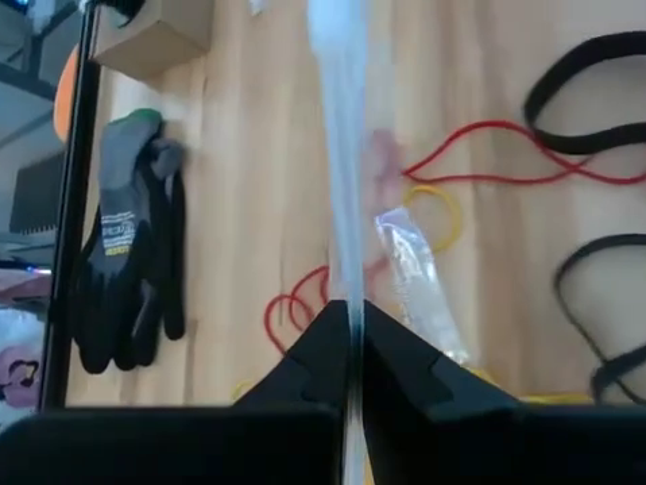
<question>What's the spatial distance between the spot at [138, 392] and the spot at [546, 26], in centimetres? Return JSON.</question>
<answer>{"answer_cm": 37.8}</answer>
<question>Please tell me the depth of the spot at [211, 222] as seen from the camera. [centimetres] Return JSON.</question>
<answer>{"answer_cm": 33.8}</answer>
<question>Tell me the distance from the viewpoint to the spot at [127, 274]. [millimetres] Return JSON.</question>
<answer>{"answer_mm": 361}</answer>
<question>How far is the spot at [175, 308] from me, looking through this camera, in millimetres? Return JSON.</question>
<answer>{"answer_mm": 335}</answer>
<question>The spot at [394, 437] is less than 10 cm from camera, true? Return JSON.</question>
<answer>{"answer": true}</answer>
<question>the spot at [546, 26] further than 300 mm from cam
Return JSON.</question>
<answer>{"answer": false}</answer>
